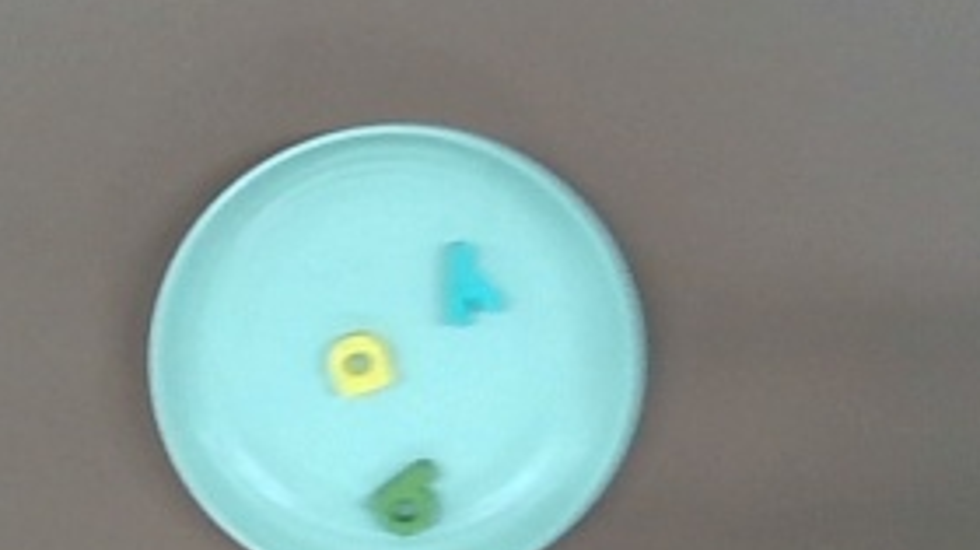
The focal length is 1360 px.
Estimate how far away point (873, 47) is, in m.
0.538
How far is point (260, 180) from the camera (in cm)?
52.9
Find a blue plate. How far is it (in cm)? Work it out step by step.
Location: (400, 327)
Opposite edges: (152, 360), (642, 360)
Apparent size = 642 − 152 = 490 px
Real size ≈ 19.9 cm
Distance = focal length × real size / apparent size = 1360 × 19.9 / 490 = 55.2 cm
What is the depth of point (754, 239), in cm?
56.0
